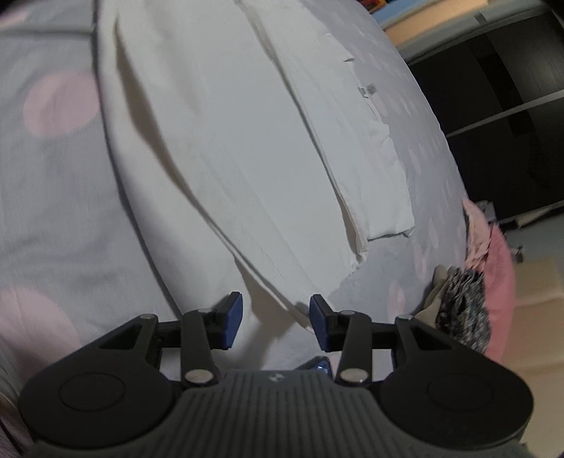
Q: Is the white garment at [247, 141] more in the foreground than the speckled dark cloth at [462, 303]?
A: yes
Q: Is the spot at [191, 327] more in the foreground than the spot at [273, 66]?
A: yes
Q: Is the spot at [466, 307] more in the foreground than the spot at [335, 253]?
A: no
Q: Along the viewing direction, how far away is the spot at [213, 34] (cm)? Roughly is fine.
A: 21
Q: Guess how far the spot at [262, 89] is from the lens. Report lengths in cm. Roughly is fine.
A: 24
